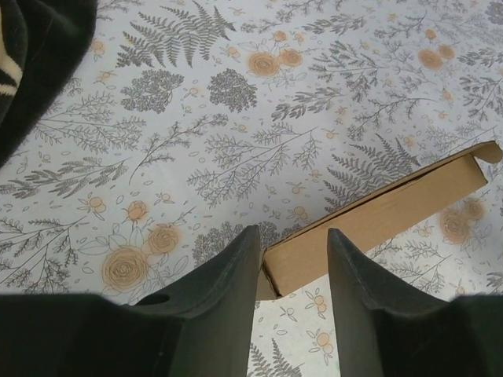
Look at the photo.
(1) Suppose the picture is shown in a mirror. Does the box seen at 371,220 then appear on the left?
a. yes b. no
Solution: a
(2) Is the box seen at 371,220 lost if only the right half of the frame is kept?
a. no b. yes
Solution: a
